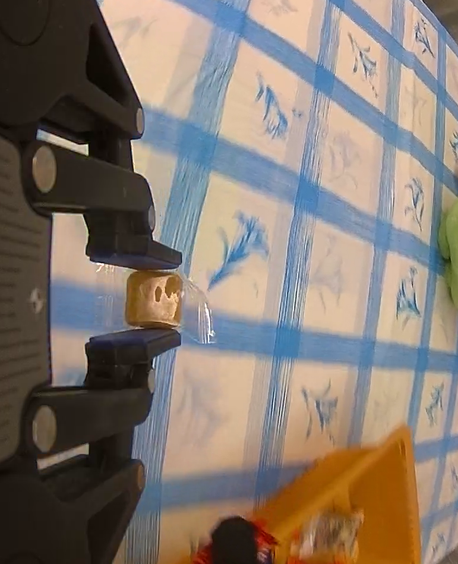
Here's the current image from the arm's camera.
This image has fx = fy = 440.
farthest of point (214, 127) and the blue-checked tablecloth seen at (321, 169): The blue-checked tablecloth seen at (321, 169).
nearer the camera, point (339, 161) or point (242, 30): Point (242, 30).
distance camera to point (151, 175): 27.5 centimeters.
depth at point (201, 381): 29.9 centimeters.
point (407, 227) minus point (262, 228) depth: 11.4 centimeters.
